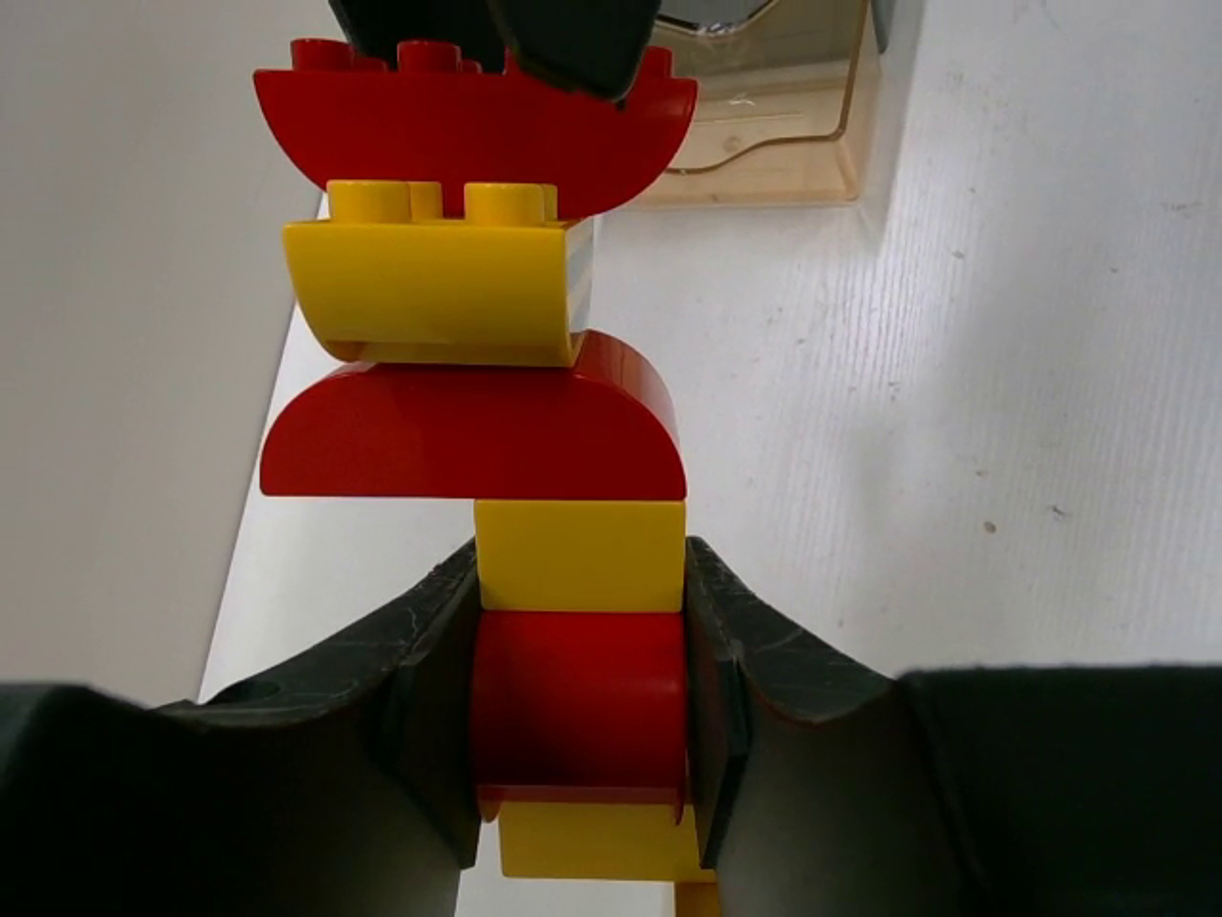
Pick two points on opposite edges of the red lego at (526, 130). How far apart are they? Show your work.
Actual size ≈ 5.9 cm
Opposite edges: (270, 124), (684, 135)
Apparent size = √((684 − 270)² + (135 − 124)²) = 414 px
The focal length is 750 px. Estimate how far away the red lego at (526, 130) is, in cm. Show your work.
Depth = focal length × actual size / apparent size = 750 × 5.9 / 414 = 10.7 cm
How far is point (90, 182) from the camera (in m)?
0.427
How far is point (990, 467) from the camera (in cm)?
33.1
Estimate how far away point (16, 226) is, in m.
0.399
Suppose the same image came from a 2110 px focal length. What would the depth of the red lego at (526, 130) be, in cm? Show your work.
Depth = focal length × actual size / apparent size = 2110 × 5.9 / 414 = 30.1 cm
